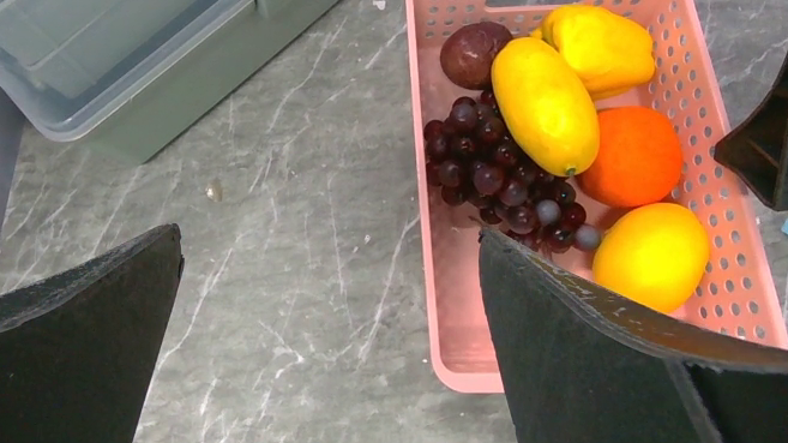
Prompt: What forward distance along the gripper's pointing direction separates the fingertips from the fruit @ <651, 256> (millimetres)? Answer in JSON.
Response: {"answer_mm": 94}

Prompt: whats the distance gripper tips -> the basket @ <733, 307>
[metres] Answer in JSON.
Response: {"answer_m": 0.323}

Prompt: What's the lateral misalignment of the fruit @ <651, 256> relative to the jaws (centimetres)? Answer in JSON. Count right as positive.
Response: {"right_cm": 20.4}

